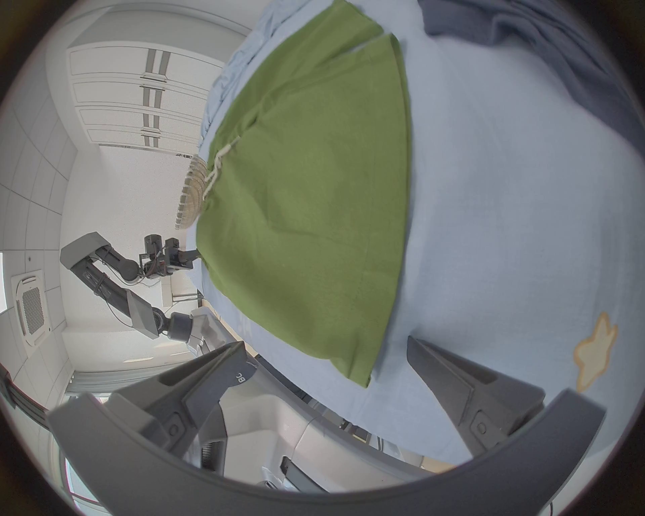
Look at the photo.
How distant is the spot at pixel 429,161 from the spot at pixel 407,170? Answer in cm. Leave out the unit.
1.3
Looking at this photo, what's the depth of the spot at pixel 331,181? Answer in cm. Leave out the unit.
12.5
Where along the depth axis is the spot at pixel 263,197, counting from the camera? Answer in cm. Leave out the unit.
17.2
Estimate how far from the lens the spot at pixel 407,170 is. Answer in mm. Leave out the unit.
85
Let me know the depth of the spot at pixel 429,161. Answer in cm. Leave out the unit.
7.7
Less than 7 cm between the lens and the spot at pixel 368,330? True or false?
false
